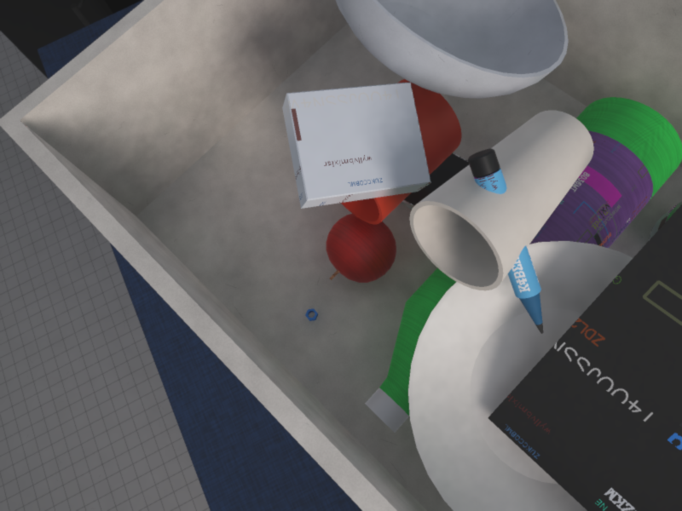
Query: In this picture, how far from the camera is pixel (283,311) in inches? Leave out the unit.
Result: 18.1
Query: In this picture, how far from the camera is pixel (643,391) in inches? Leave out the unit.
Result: 11.4
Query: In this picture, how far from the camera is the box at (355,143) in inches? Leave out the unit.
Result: 13.1
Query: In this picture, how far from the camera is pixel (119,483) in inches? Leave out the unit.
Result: 45.8
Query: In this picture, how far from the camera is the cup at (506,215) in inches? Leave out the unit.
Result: 11.1
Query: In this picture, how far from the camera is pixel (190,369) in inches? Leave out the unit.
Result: 17.8
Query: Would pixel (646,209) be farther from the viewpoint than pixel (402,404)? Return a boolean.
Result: True
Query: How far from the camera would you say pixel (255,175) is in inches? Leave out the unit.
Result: 19.9
